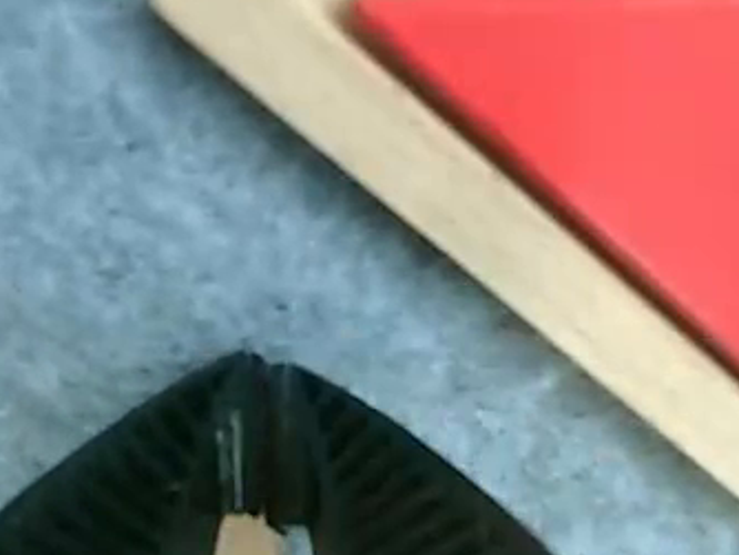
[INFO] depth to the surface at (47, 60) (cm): 9.8
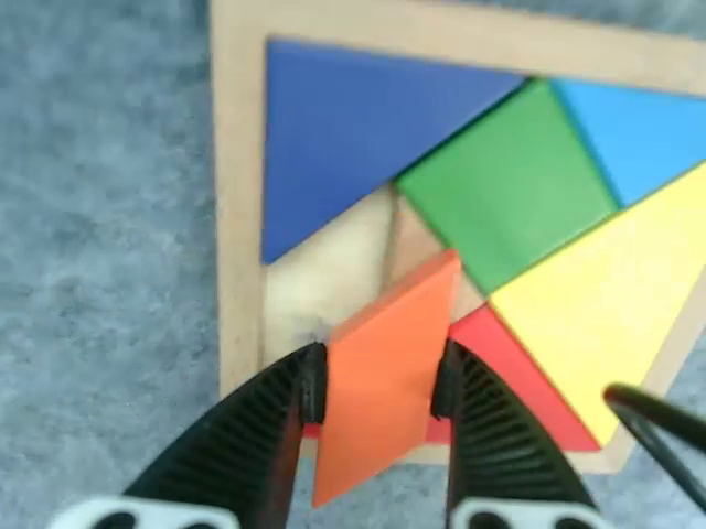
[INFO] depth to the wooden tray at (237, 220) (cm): 10.6
